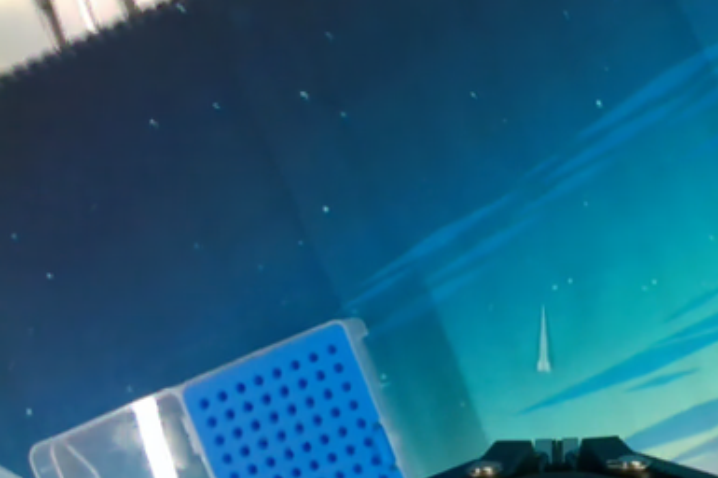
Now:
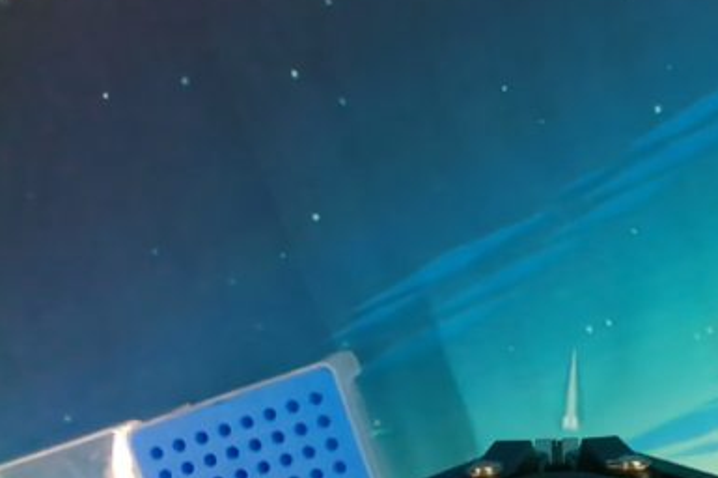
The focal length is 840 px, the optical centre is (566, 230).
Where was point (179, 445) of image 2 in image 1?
[223, 395]
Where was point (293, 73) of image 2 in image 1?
[303, 94]
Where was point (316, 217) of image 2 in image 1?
[326, 209]
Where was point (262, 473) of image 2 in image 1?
[291, 415]
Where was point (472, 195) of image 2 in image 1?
[452, 183]
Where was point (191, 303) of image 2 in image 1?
[228, 287]
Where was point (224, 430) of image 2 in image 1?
[258, 380]
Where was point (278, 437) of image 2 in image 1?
[303, 384]
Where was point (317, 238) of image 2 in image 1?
[327, 226]
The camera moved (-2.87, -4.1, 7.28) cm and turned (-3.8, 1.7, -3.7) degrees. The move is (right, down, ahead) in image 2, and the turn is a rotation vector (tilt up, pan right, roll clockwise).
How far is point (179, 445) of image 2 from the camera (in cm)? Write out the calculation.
Match in image 1: (223, 395)
Lens distortion: small
With the camera's turn undone = (223, 395) rotated by (3.8, -1.7, 3.7) degrees = (189, 316)
Parallax in y = 316 - 445 = -129 px
Pixels from centre = 316 - 230 = 86 px
Depth = (focal length · move down - pixels from centre · move ahead) / parallax = (840 · (-4.1) - 86 · 7.28) / (-129) = (-3444 - 626.08) / (-129) = -4070.08 / (-129) = 31.6 cm
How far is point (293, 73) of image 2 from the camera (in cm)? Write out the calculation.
Match in image 1: (303, 94)
Lens distortion: small
With the camera's turn undone = (303, 94) rotated by (3.8, -1.7, 3.7) degrees = (283, 17)
Parallax in y = 17 - 73 = -56 px
Pixels from centre = 17 - 230 = -213 px
Depth = (focal length · move down - pixels from centre · move ahead) / parallax = (840 · (-4.1) - (-213) · 7.28) / (-56) = (-3444 - (-1550.64)) / (-56) = -1893.36 / (-56) = 33.8 cm
